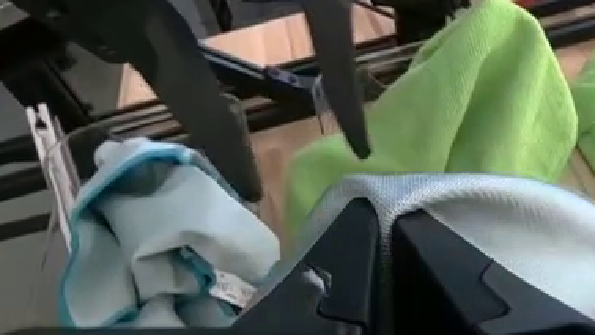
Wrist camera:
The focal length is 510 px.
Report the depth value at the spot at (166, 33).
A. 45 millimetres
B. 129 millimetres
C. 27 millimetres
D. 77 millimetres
B.
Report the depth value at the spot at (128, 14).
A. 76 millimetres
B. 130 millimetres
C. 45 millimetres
B.
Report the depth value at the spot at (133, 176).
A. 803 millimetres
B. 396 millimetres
B.
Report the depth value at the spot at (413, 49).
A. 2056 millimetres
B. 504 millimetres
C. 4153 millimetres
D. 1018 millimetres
B.
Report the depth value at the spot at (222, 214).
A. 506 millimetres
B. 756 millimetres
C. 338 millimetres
C.
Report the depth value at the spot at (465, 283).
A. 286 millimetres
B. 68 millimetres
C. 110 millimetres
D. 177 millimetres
B.
